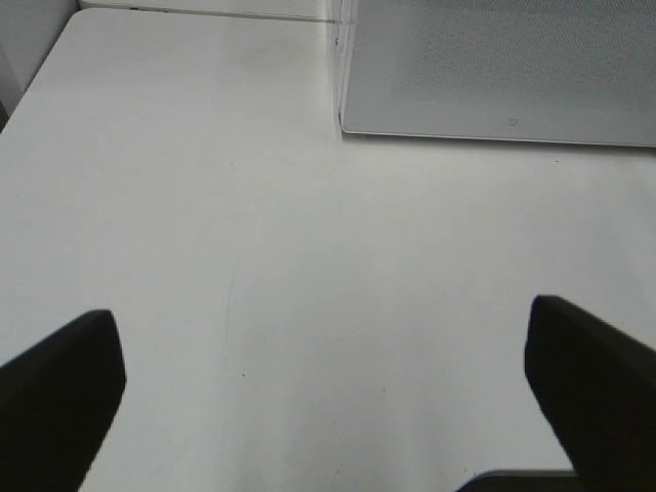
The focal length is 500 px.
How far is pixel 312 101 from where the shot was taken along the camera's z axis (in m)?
0.59

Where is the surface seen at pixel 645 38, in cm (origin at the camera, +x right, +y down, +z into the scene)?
(28.8, -16.7, 46.0)

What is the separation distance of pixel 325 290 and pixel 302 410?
101 mm

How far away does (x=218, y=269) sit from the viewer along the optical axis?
0.43 m

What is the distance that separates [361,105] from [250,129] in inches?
4.95

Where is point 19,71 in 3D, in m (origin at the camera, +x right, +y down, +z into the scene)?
(-0.340, -0.169, 0.567)

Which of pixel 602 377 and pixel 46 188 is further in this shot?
pixel 46 188

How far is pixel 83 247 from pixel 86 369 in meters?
0.37

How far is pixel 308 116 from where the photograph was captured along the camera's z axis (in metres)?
0.57

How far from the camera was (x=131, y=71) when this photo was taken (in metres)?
0.60

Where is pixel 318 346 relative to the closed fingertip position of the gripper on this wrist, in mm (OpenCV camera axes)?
(-6, 63, 269)

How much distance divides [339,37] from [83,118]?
294 mm

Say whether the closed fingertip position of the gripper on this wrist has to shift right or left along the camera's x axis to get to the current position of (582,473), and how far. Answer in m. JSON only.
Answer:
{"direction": "right", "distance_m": 0.051}

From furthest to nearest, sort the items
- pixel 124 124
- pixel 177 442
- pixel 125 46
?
pixel 125 46 → pixel 124 124 → pixel 177 442

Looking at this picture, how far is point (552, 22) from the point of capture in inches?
17.68

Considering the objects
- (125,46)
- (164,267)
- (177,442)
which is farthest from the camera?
(125,46)

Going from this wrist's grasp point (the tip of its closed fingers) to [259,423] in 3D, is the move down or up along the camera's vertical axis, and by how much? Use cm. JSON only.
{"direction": "down", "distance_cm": 10.6}

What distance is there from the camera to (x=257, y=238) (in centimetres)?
45.4

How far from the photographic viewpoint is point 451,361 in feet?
1.28

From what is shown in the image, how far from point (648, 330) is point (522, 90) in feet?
0.80

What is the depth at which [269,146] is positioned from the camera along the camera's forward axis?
0.53 meters

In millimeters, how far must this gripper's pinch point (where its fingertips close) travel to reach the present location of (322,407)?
259

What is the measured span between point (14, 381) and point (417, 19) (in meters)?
0.43

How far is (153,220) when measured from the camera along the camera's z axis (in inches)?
18.11

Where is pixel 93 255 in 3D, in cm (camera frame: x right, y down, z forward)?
(-19.7, 2.7, 43.2)

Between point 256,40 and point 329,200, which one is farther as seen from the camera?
point 256,40

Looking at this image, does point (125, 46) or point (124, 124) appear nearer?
point (124, 124)
